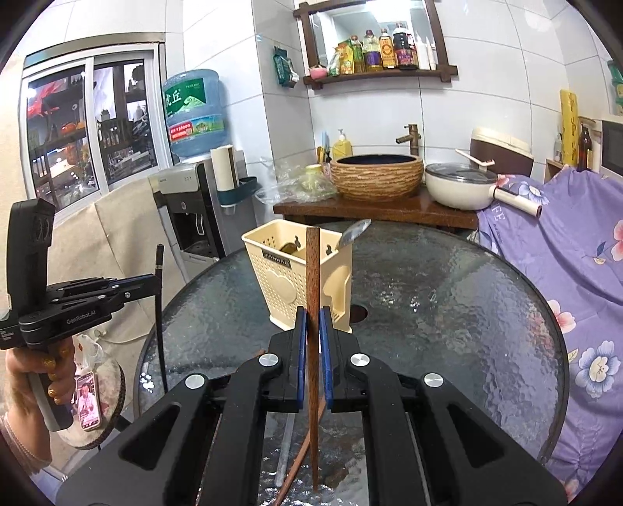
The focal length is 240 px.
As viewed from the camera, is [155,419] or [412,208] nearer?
[155,419]

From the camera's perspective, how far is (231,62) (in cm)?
77.7

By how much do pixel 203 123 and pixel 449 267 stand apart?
3.197 ft

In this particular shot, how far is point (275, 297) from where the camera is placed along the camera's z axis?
1.114 feet

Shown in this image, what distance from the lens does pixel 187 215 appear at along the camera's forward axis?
995mm

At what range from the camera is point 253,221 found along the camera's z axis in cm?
114.3

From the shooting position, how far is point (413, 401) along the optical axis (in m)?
0.058

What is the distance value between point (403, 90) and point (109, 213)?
1443mm

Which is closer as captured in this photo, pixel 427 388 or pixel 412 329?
pixel 427 388

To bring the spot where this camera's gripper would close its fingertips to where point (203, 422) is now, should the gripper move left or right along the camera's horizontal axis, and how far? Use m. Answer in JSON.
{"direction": "left", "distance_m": 0.032}

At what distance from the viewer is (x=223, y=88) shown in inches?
33.94

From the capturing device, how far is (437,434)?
0.041m

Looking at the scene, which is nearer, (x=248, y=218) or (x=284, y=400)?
(x=284, y=400)

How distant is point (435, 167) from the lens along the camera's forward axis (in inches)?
29.30

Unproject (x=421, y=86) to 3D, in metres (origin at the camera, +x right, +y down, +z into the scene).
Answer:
(0.521, -0.774, 0.846)

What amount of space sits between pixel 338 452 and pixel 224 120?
1.199 metres

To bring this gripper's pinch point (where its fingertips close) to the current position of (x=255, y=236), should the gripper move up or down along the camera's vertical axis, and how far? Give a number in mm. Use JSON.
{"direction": "up", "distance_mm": 57}

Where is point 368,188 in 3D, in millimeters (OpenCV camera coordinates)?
(202, -220, 813)

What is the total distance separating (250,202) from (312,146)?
0.461m

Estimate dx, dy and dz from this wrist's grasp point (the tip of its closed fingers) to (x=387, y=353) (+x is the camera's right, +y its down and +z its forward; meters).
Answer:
(0.104, 0.104, 0.169)

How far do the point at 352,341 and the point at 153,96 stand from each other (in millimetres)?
1340

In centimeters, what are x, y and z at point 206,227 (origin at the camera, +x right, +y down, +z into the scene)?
(-43.1, -10.0, 92.5)

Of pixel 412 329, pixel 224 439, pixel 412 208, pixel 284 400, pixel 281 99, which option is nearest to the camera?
pixel 224 439

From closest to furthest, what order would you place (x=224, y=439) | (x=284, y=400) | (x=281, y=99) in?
(x=224, y=439) < (x=284, y=400) < (x=281, y=99)

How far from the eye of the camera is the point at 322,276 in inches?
9.67

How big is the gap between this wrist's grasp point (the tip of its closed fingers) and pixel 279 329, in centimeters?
26.1

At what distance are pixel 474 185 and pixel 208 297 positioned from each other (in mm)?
799
